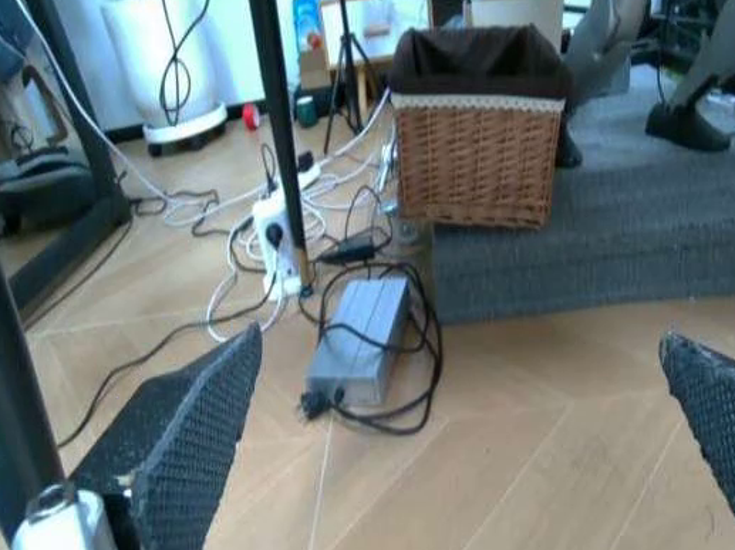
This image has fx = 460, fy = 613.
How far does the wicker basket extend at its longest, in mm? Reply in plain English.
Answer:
Looks like 284 mm.
